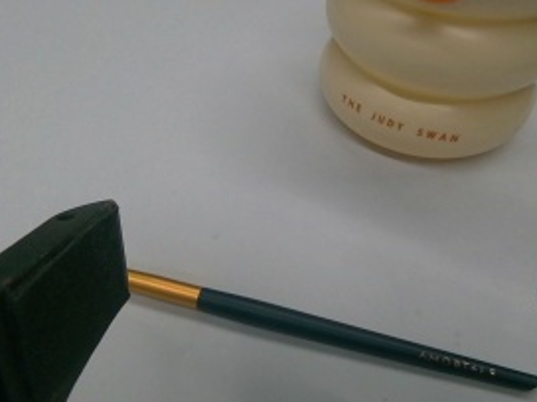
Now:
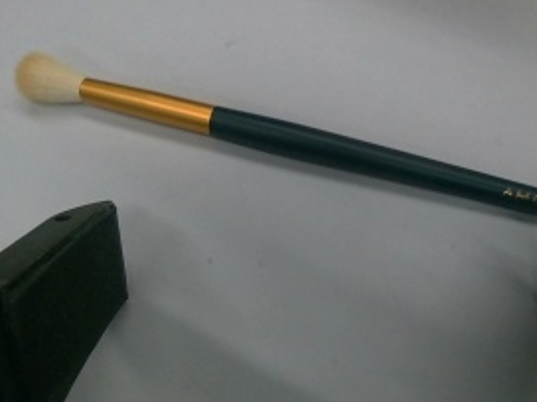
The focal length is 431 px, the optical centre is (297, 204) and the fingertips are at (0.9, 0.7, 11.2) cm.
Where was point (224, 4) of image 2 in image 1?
[213, 206]
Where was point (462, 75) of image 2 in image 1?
[388, 260]
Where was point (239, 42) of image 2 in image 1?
[223, 235]
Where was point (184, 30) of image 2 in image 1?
[182, 226]
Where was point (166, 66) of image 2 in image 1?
[166, 253]
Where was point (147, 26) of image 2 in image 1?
[154, 223]
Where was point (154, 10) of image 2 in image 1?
[161, 211]
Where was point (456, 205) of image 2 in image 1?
[386, 365]
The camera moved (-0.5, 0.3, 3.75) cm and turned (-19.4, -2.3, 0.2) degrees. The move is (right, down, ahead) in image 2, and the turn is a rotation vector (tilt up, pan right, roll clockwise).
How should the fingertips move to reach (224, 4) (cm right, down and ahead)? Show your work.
Same point in image 1: (213, 206)
Lens distortion: small
Corrected for the turn = (213, 206) rotated by (19.4, 2.3, -0.2) degrees = (226, 55)
Disparity in y = 55 - 4 = 51 px
Pixels from centre = 55 - 204 = -149 px
Depth = (focal length * move down - pixels from centre * move ahead) / disparity = (431 * 0.3 - (-149) * 3.75) / 51 = (129.3 - (-558.75)) / 51 = 688.05 / 51 = 13.5 cm
Right of the camera = (x - centre x) * depth / focal length = (224 - 297) * 13.5 / 431 = -2.3 cm
Down from the camera = (y - centre y) * depth / focal length = (4 - 204) * 13.5 / 431 = -6.3 cm
From the fingertips = (right, down, depth) - fingertips = (-2.3, -6.3, 13.5) - (0.9, 0.7, 11.2) = (-3.2, -7.0, 2.3) cm
Would closing now pinch that exact spot? no
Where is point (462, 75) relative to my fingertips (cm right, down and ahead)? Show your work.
Same point in image 1: (388, 260)
Lens distortion: small
Corrected for the turn = (388, 260) rotated by (19.4, 2.3, -0.2) degrees = (408, 112)
Disparity in x = 408 - 462 = -54 px
Pixels from centre = 408 - 297 = 111 px
Depth = (focal length * move right - pixels from centre * move ahead) / disparity = (431 * (-0.5) - 111 * 3.75) / (-54) = (-215.5 - 416.25) / (-54) = -631.75 / (-54) = 11.7 cm
Right of the camera = (x - centre x) * depth / focal length = (462 - 297) * 11.7 / 431 = 4.5 cm
Down from the camera = (y - centre y) * depth / focal length = (75 - 204) * 11.7 / 431 = -3.5 cm
From the fingertips = (right, down, depth) - fingertips = (4.5, -3.5, 11.7) - (0.9, 0.7, 11.2) = (3.6, -4.2, 0.5) cm
Would closing now pinch that exact spot? no
